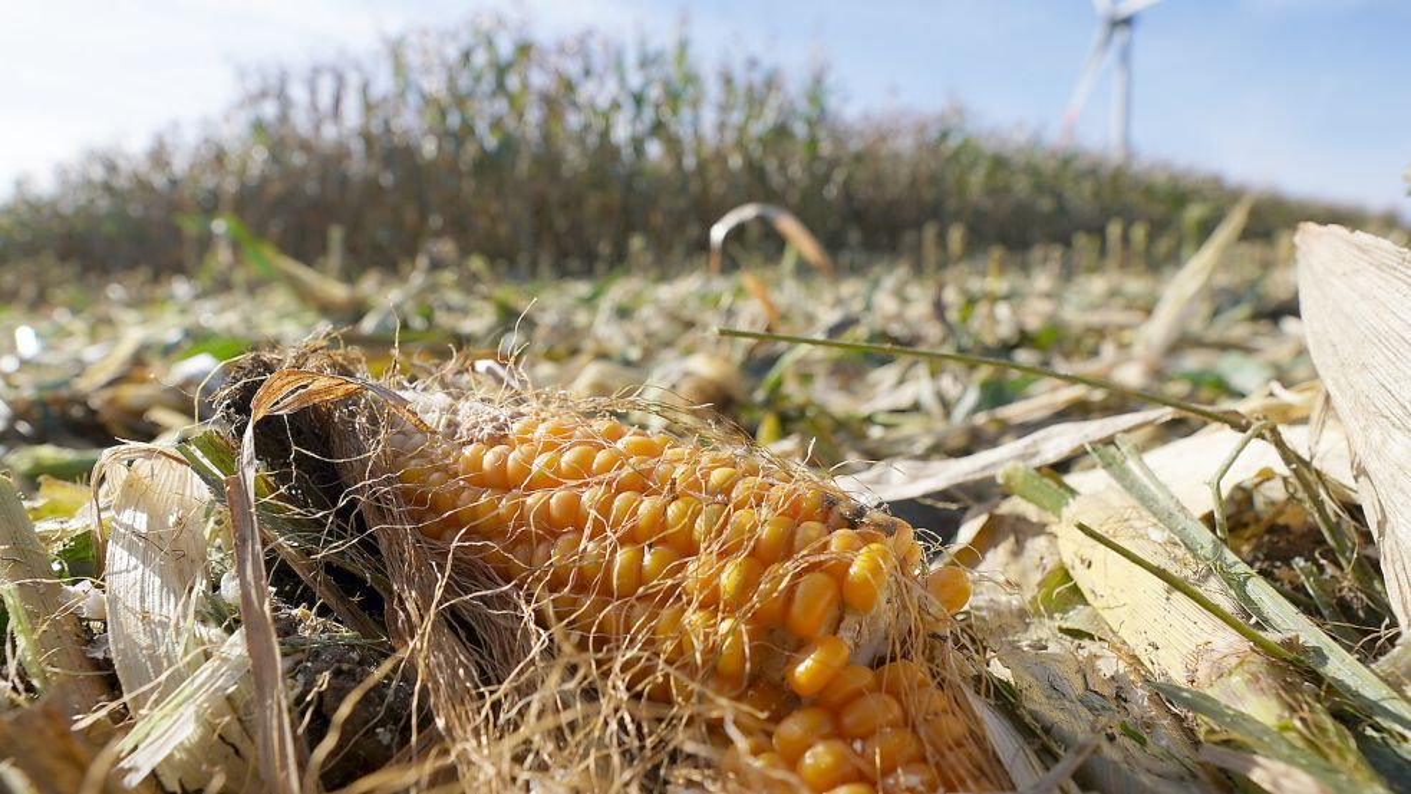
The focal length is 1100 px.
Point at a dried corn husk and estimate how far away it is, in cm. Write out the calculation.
Location: (172, 629)
Endpoints: (138, 448), (201, 787)
Size in the image = √((201 - 138)² + (787 - 448)²) = 345 px
Physical size ≈ 6.6 cm
Depth = focal length · physical size / size in the image = 1100 · 6.6 / 345 = 21.0 cm
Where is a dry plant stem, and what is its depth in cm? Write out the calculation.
Location: (1012, 366)
Endpoints: (719, 332), (1249, 422)
Size in the image = √((1249 - 719)² + (422 - 332)²) = 538 px
Physical size ≈ 14.0 cm
Depth = focal length · physical size / size in the image = 1100 · 14.0 / 538 = 28.6 cm
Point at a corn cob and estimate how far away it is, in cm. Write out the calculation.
Location: (714, 589)
Endpoints: (399, 430), (998, 783)
Size in the image = √((998 - 399)² + (783 - 430)²) = 695 px
Physical size ≈ 12.8 cm
Depth = focal length · physical size / size in the image = 1100 · 12.8 / 695 = 20.3 cm
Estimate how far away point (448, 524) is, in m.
0.233
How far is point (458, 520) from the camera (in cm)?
23.0
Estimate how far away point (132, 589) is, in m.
0.221
